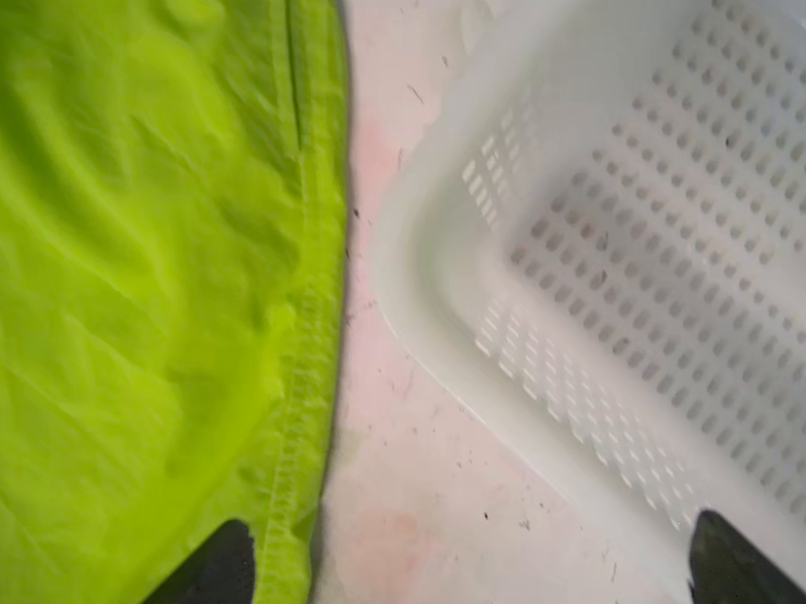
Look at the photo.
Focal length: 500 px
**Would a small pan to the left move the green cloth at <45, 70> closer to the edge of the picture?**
No.

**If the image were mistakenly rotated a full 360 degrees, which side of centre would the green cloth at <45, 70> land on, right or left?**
Left.

